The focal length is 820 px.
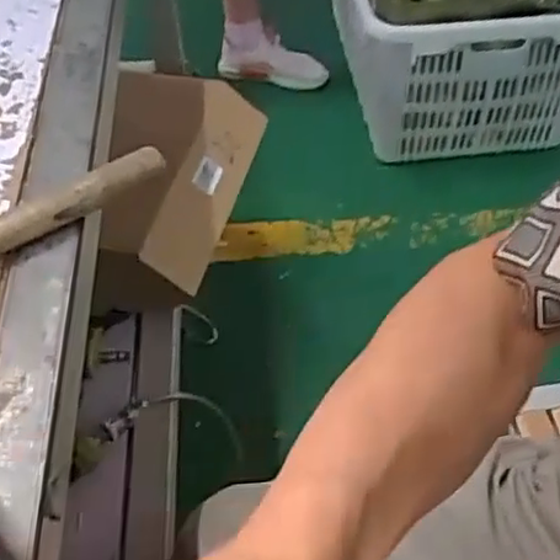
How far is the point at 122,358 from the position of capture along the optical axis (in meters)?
0.896

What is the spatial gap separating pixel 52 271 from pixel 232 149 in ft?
1.920

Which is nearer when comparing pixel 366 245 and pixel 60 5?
pixel 60 5

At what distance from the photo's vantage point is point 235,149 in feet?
3.404

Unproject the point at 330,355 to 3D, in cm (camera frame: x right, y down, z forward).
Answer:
(8.4, 12.5, 136.3)

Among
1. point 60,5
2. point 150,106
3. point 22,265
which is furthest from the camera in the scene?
point 150,106

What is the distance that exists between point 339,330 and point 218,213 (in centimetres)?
43.3

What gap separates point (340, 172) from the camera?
63.31 inches

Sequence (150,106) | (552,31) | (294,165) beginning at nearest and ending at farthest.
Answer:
(150,106) → (552,31) → (294,165)

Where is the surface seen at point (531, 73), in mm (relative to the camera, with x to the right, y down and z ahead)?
(433, -357, 1391)

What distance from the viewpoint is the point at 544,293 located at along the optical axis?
13.53 inches

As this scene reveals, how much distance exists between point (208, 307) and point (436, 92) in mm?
546

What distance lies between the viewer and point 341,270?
1.428 m

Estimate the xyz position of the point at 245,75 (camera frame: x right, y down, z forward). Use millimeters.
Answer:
(-76, -455, 1822)

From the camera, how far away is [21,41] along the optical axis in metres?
0.637

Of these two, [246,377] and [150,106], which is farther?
[246,377]

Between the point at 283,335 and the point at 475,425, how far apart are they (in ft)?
3.375

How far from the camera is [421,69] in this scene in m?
1.368

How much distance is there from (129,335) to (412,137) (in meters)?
0.814

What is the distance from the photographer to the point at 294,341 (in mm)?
1367

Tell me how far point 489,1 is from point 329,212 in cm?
48.4

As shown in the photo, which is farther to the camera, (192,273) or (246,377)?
(246,377)

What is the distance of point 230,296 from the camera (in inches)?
53.94
